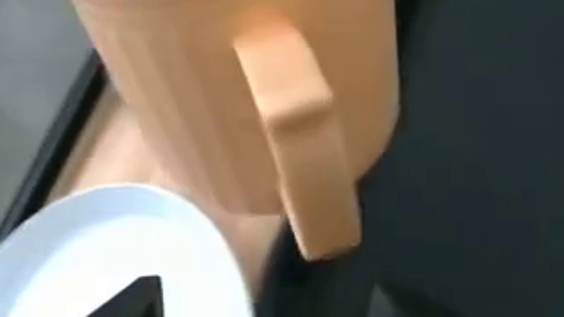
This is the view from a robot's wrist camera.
What distance separates the spot at pixel (341, 209) from the camera, in cm? Digits only. Answer: 12.5
The spot at pixel (368, 310) — depth, in cm? Digits only. Answer: 30.2
Depth to the spot at pixel (518, 307), please. Report lengths in cm. Digits only. Answer: 27.6
